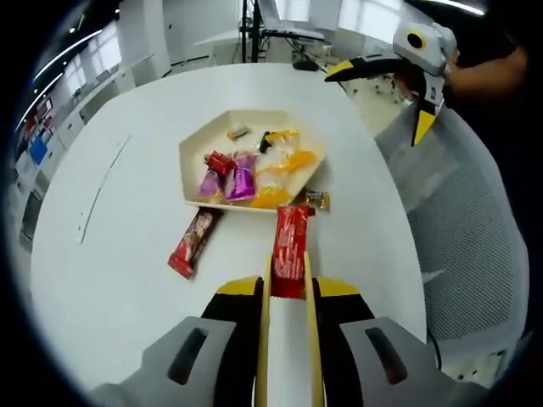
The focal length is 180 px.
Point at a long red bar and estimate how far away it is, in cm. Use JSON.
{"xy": [291, 250], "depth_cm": 14.5}
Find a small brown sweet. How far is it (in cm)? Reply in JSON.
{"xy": [317, 200], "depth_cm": 22.8}
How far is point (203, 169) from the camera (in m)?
0.249
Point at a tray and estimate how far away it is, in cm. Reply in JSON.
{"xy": [191, 162], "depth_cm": 24.7}
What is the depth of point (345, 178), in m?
0.261
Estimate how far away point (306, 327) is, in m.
0.156
